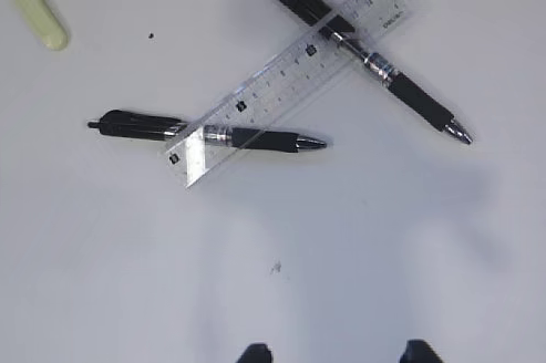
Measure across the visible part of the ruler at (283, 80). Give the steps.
Real size ≈ 2.8 cm
Opposite edges: (269, 62), (301, 102)
Apparent size = √((301 - 269)² + (102 - 62)²) = 51 px
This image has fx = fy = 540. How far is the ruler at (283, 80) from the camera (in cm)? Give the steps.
Depth = focal length × real size / apparent size = 540 × 2.8 / 51 = 29.6 cm
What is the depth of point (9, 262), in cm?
35.2
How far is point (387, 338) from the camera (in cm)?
30.7
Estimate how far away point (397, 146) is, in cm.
30.3
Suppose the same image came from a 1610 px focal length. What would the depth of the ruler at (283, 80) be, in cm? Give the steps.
Depth = focal length × real size / apparent size = 1610 × 2.8 / 51 = 88.4 cm
